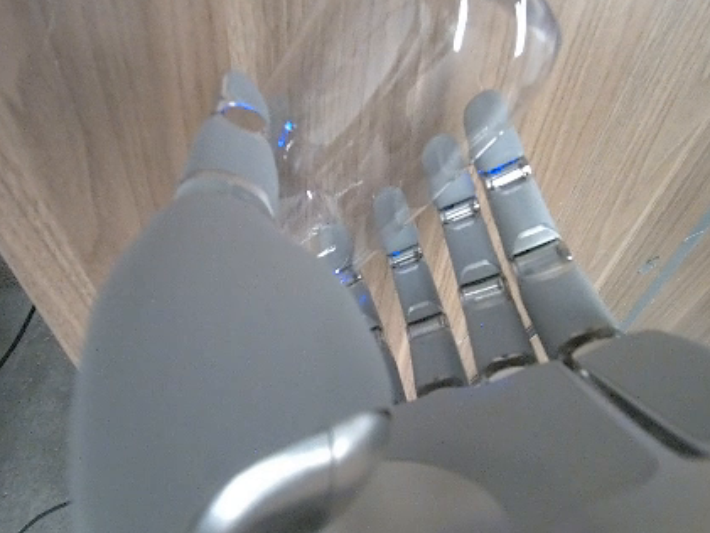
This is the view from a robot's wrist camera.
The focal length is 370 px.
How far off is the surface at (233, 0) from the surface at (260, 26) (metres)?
0.011 m.
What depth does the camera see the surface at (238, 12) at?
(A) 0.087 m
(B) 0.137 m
(B) 0.137 m
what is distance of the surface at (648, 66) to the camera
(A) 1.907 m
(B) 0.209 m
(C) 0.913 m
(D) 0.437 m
(B) 0.209 m
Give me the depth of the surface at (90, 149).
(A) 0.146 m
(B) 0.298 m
(A) 0.146 m
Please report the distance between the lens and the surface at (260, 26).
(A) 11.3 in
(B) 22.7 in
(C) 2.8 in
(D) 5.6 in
(D) 5.6 in
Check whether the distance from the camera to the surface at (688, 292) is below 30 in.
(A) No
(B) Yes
(B) Yes
